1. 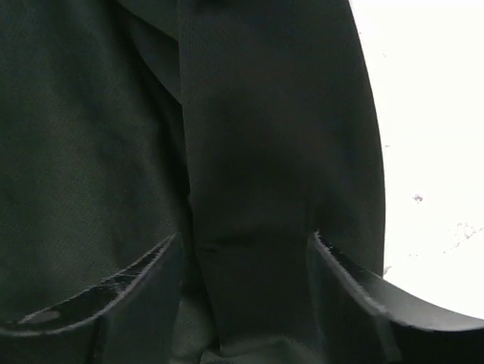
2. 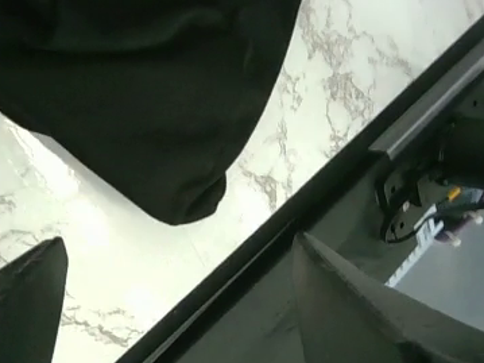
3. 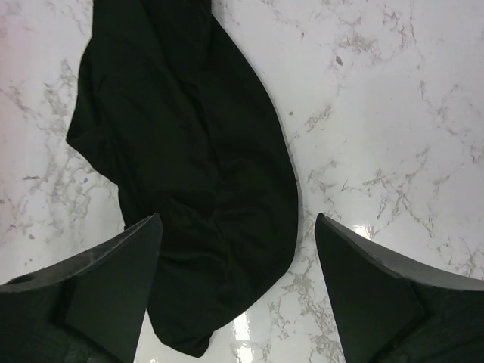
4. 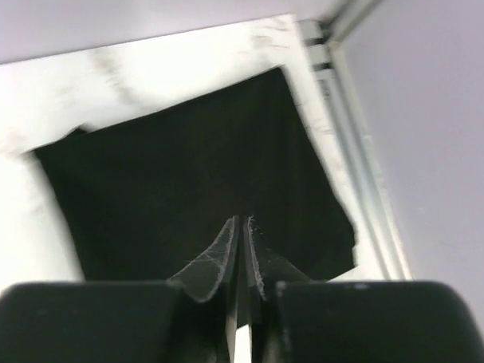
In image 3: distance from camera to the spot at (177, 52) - 0.38 m
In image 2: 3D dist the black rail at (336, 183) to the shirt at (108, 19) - 0.25 m
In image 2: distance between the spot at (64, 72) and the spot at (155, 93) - 0.05 m
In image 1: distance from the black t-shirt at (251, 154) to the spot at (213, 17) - 0.05 m
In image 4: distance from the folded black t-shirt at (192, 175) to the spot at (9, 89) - 0.17 m
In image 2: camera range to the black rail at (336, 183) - 0.44 m
